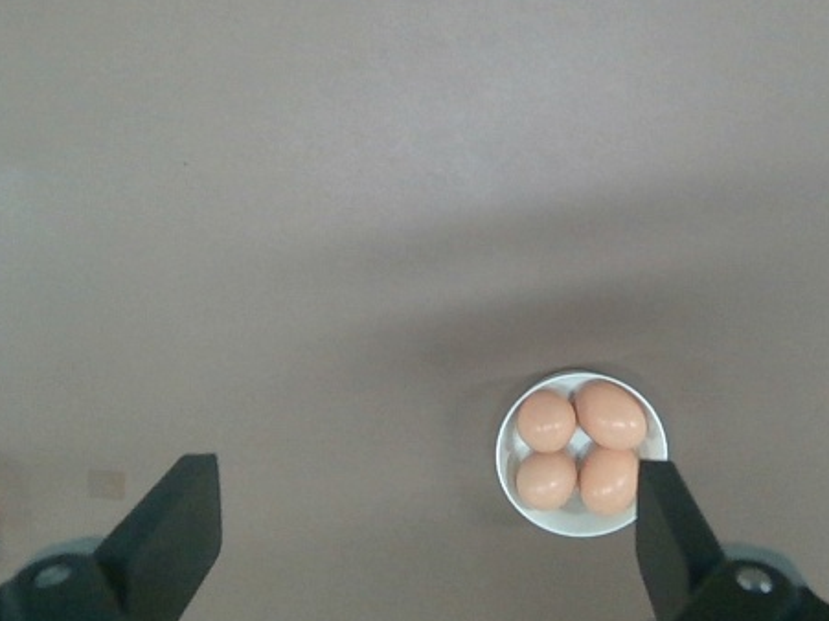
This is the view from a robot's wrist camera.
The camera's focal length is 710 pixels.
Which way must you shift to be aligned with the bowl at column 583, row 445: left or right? Right.
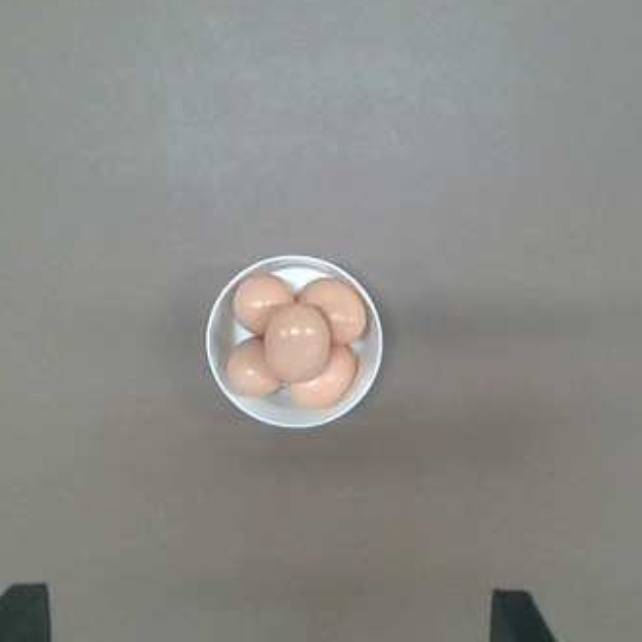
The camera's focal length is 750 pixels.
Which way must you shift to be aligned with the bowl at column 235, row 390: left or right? Left.
